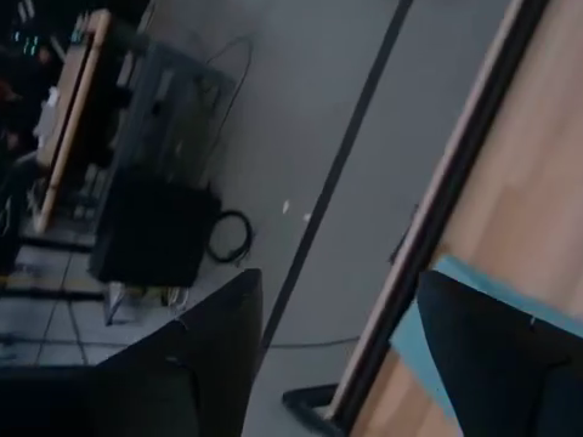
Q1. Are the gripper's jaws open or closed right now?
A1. Open

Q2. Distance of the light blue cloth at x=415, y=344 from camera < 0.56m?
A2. yes

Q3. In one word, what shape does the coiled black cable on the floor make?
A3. Ring

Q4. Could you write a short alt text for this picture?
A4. A blurry, tilted view past dark gripper jaws shows a wooden tabletop, a grey floor and cluttered equipment.

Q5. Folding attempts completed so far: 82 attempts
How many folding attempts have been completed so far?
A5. 82 attempts

